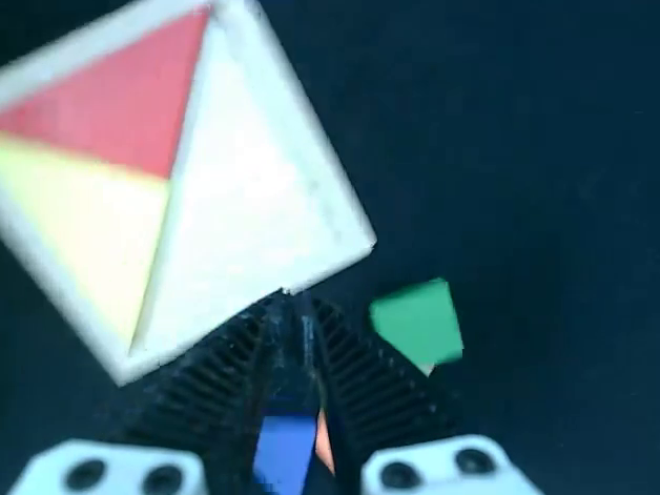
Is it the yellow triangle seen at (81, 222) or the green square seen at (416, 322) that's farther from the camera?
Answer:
green square
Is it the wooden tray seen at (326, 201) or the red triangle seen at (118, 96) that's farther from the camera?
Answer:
wooden tray
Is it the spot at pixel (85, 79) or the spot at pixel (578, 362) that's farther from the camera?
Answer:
spot at pixel (578, 362)
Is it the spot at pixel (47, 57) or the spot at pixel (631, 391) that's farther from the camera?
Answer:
spot at pixel (631, 391)
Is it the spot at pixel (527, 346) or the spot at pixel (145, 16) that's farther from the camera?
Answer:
spot at pixel (527, 346)
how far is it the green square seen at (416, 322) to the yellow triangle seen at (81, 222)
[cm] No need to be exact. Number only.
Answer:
14
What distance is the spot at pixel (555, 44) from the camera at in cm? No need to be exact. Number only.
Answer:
21
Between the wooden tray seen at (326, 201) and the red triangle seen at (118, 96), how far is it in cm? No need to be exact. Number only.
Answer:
9
